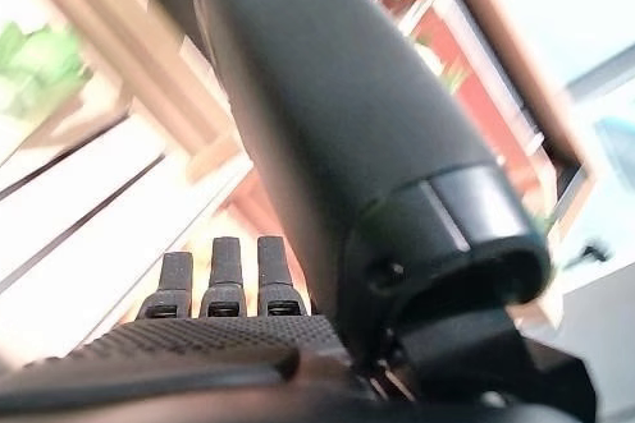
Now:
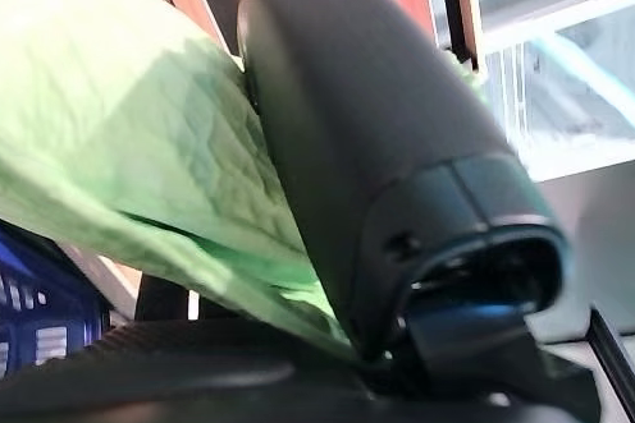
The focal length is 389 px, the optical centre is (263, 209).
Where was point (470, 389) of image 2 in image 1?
on the gripper
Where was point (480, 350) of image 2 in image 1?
on the gripper
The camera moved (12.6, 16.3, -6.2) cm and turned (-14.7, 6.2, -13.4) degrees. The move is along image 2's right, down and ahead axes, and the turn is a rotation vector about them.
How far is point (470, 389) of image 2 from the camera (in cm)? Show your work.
Same point in image 1: it moves with the camera, so can't triangulate
Depth ~ 5.5 cm
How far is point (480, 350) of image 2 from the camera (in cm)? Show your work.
Same point in image 1: it moves with the camera, so can't triangulate
Depth ~ 5.6 cm
